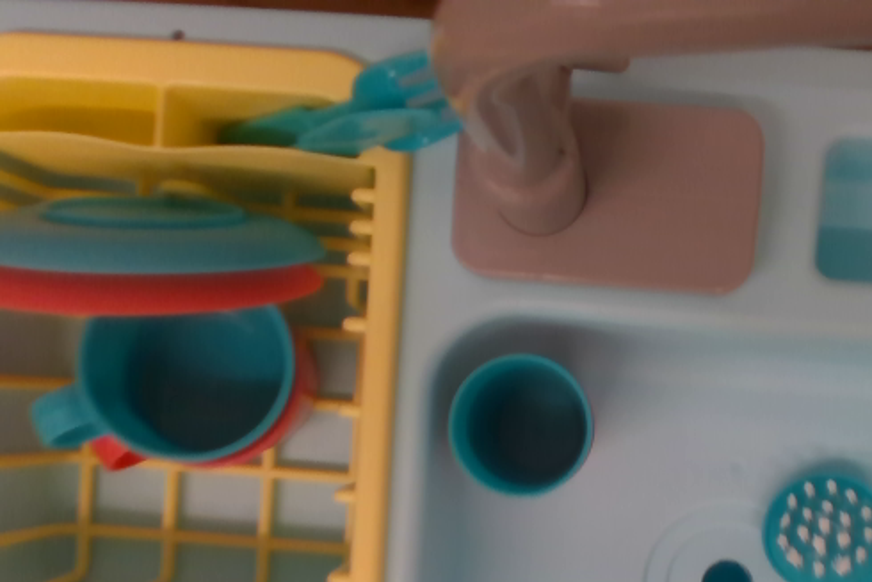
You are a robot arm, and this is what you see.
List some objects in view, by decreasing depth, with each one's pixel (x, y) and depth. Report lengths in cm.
teal cup: [520, 424]; 36.6 cm
teal mug: [196, 388]; 34.8 cm
red mug: [111, 452]; 33.6 cm
teal toy utensil: [406, 130]; 28.9 cm
teal toy utensil: [399, 82]; 28.5 cm
teal plate: [136, 234]; 27.7 cm
red plate: [20, 289]; 26.6 cm

